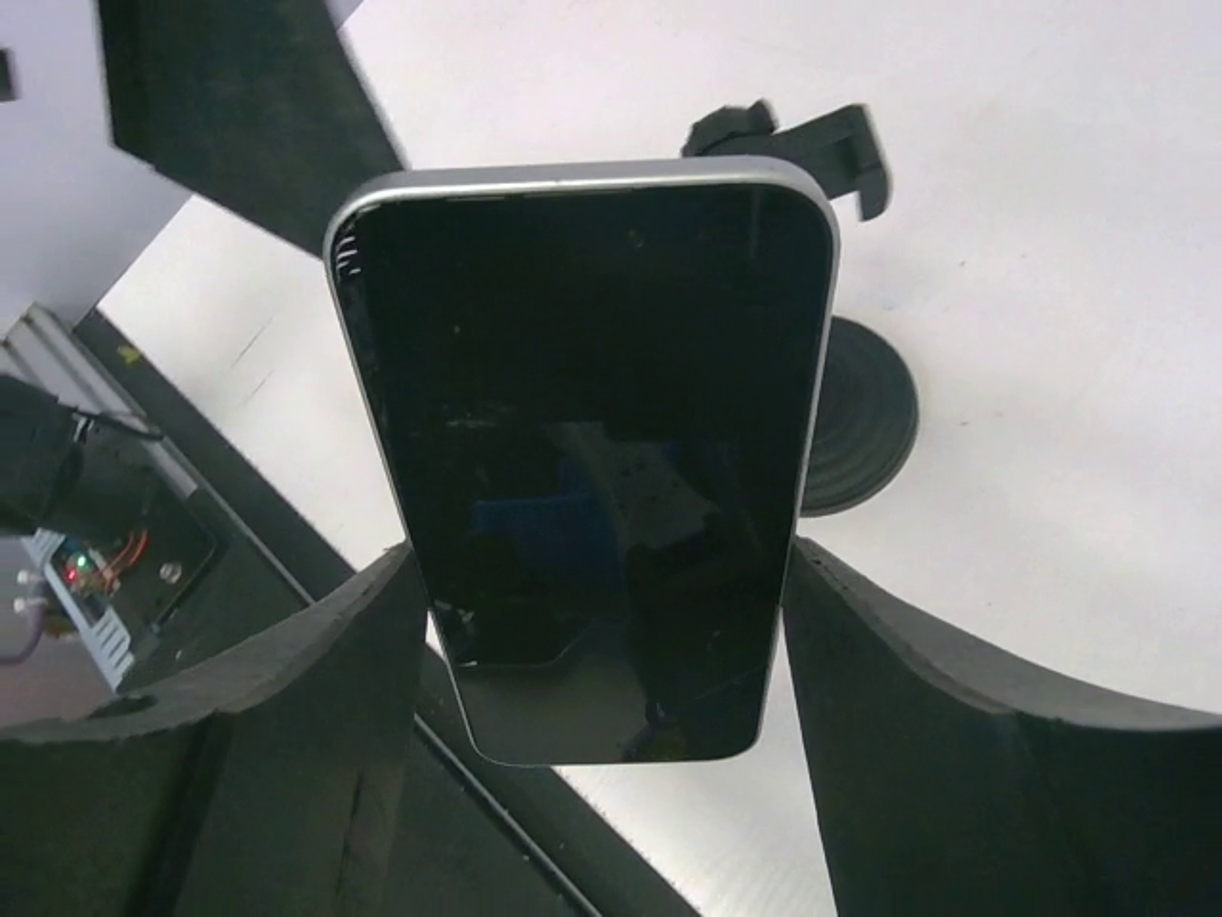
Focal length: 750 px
How wide is the phone where the fingers would close on it?
70 mm
